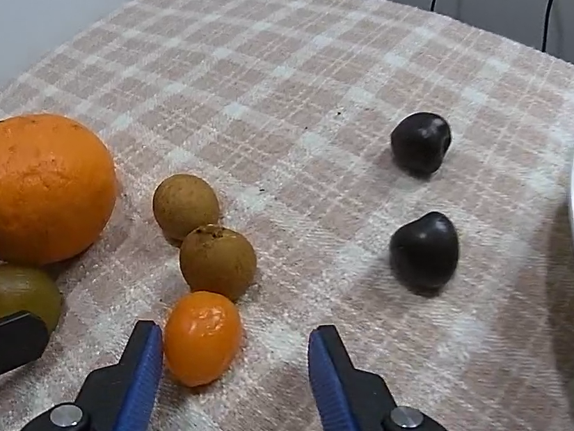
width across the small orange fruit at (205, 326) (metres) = 0.022
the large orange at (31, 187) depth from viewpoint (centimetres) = 13.7
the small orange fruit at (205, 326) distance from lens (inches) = 4.8
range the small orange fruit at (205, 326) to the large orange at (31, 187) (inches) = 3.0
